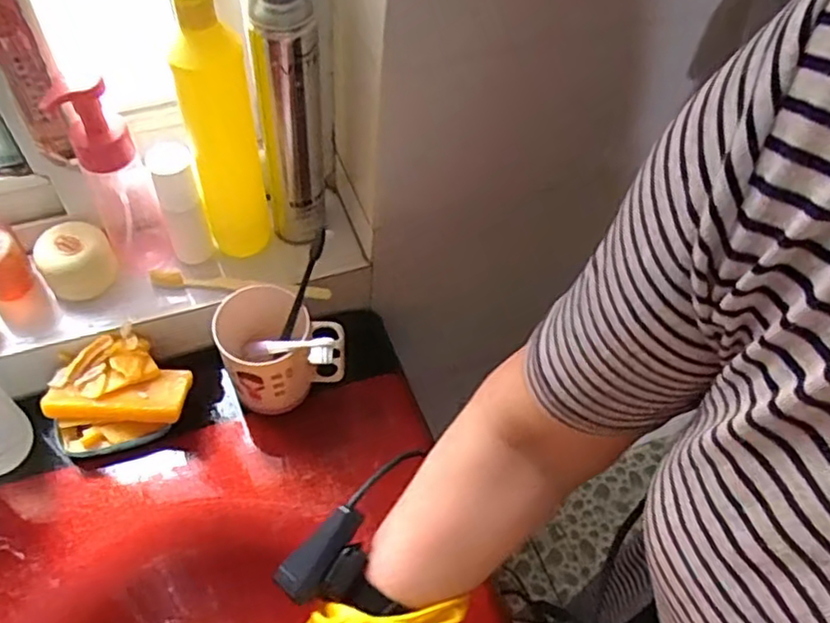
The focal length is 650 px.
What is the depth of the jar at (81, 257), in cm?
60.8
